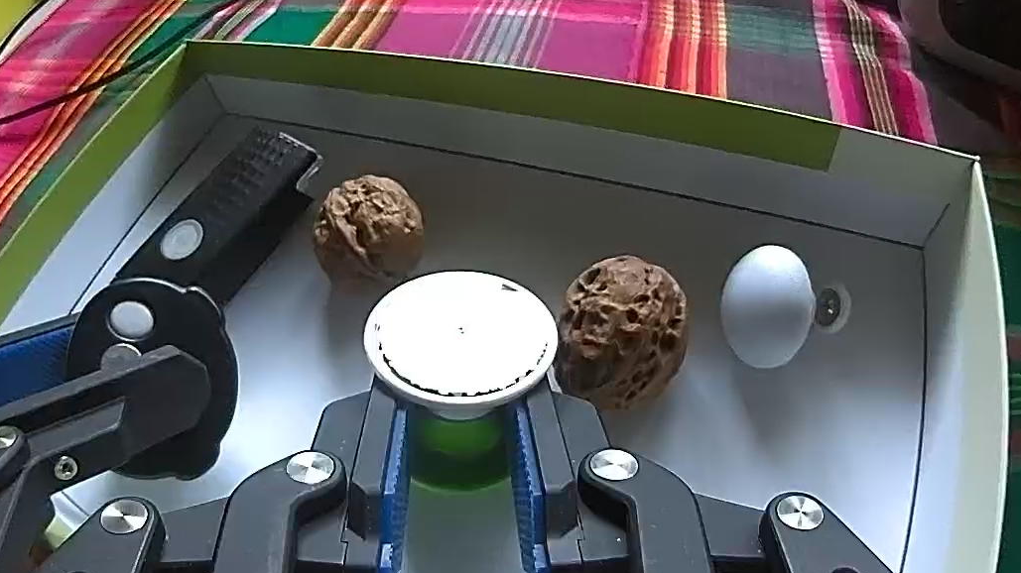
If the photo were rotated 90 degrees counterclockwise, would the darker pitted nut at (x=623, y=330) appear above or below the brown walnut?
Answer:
Above
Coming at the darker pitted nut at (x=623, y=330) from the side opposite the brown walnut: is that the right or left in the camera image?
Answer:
Right
